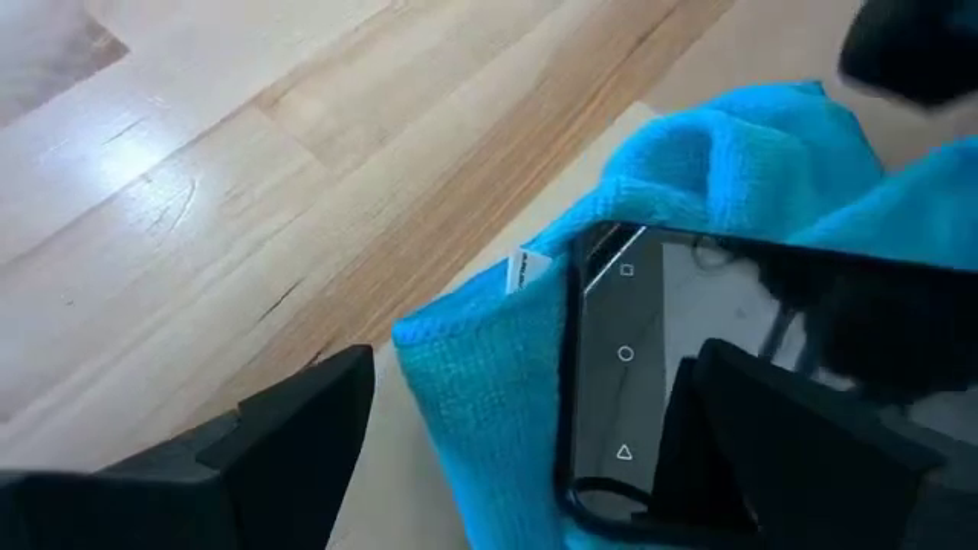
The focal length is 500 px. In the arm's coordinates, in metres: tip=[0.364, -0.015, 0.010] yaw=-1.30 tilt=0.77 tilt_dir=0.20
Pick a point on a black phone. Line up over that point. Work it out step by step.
Black phone: pixel (627, 359)
Where the gripper would land: (535, 371)
Offset right in the picture ≈ 0.021 m
Offset up in the picture ≈ 0.002 m
Picture right, in the arm's axes = (cos(yaw), sin(yaw)) = (cos(-1.30), sin(-1.30)) = (0.267, -0.964)
Picture up, in the arm's axes = (-sin(yaw), cos(yaw)) = (0.964, 0.267)
Move = offset right * picture right + offset up * picture up = 0.021 * (0.267, -0.964) + 0.002 * (0.964, 0.267) = (0.008, -0.020) m
New position = tip + move = (0.364, -0.015) + (0.008, -0.020) = (0.372, -0.035) m
Distance to move = sqrt(0.008^2 + (-0.020)^2) = 0.022 m
Lined up before the move (within 0.02 m)? 0.022 >= 0.02, so no
